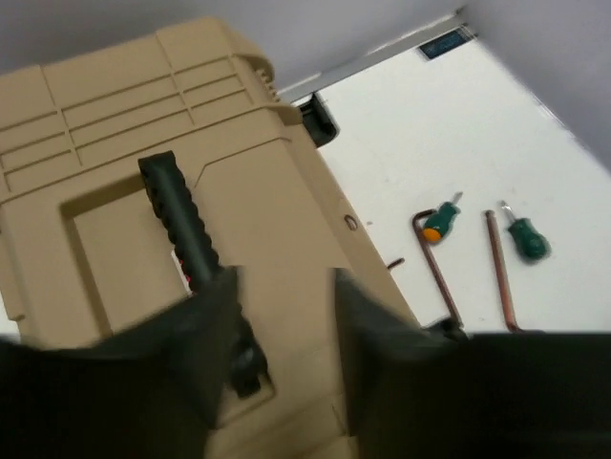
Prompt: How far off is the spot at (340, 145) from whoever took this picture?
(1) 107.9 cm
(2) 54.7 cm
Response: 2

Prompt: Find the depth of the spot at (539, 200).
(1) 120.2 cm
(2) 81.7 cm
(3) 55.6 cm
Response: 3

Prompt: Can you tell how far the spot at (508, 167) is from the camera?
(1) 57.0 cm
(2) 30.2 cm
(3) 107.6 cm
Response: 1

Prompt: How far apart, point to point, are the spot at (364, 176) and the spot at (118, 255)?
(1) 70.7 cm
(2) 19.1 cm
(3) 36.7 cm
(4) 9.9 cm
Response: 3

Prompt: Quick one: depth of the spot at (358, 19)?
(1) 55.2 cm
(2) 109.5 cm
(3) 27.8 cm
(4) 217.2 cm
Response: 1

